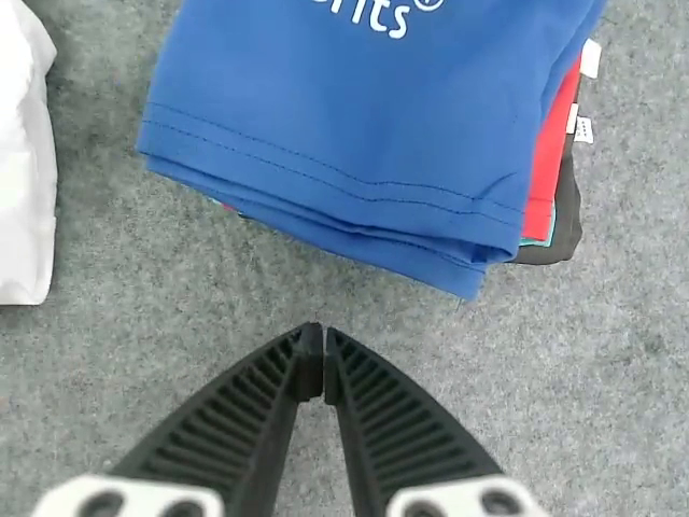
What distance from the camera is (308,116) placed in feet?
0.575

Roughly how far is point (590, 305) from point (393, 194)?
15.4 centimetres

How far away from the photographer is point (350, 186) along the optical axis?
174 millimetres

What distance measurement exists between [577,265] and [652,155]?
81mm

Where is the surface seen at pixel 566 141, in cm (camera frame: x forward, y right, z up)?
(23.5, 10.2, 5.7)

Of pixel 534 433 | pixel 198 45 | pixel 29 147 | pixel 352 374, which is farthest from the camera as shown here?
pixel 534 433

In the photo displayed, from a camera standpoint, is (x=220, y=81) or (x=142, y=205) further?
(x=142, y=205)

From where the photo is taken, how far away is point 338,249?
0.176m

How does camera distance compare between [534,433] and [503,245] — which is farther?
[534,433]

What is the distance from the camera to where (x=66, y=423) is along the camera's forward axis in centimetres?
20.7

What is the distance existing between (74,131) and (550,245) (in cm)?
21.9

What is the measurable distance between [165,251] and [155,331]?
1.40 inches

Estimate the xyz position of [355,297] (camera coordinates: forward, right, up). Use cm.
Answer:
(23.7, 0.0, -1.9)

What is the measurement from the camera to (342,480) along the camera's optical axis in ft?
0.760

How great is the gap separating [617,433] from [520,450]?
5.9 centimetres

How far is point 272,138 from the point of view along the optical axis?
0.564 ft

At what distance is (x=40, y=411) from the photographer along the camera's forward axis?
20.5 cm

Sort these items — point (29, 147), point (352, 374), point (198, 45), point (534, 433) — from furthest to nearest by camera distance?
point (534, 433) → point (29, 147) → point (198, 45) → point (352, 374)

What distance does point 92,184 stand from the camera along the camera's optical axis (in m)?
0.213

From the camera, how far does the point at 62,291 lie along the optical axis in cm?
20.9

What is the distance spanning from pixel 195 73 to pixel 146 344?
4.64 inches

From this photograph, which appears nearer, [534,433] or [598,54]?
[598,54]

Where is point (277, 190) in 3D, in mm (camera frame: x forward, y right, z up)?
(170, -27, 24)
